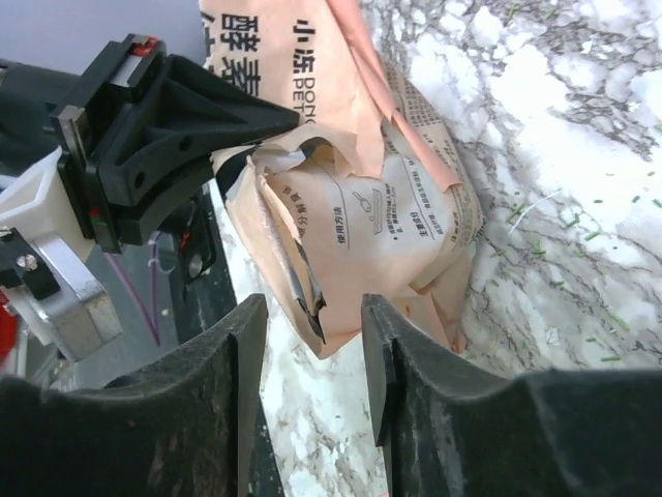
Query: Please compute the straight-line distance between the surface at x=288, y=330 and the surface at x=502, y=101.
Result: 27.7 cm
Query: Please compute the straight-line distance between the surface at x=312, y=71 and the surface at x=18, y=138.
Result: 15.9 cm
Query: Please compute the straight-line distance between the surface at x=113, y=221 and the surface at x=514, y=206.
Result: 24.6 cm
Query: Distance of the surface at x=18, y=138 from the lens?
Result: 18.4 cm
